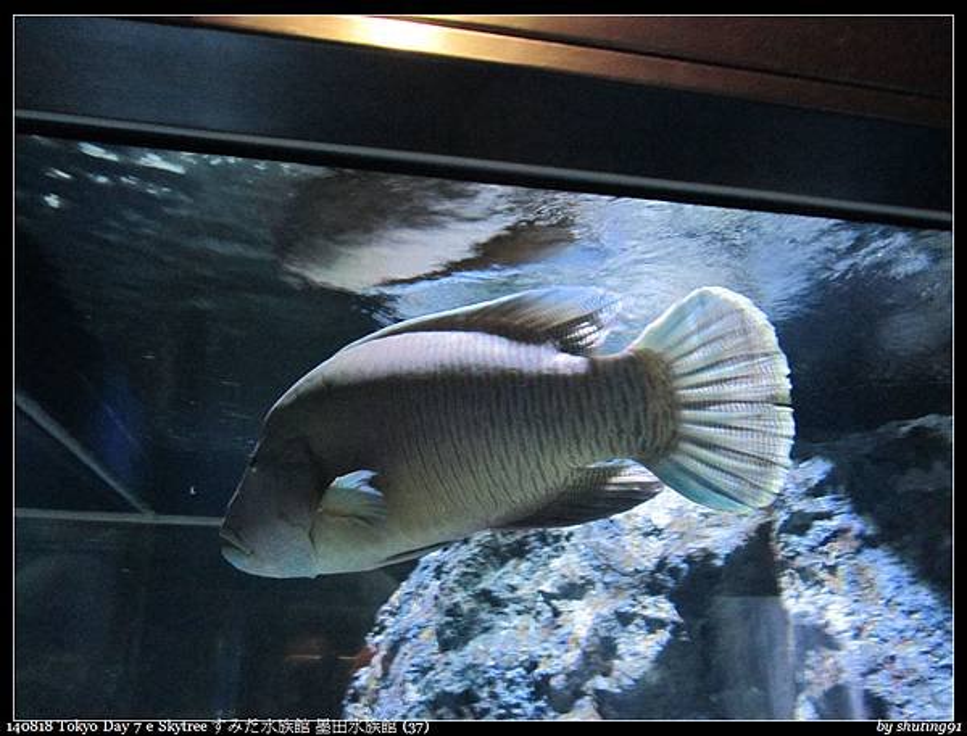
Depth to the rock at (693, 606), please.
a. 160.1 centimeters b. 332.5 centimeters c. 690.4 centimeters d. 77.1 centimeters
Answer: a.
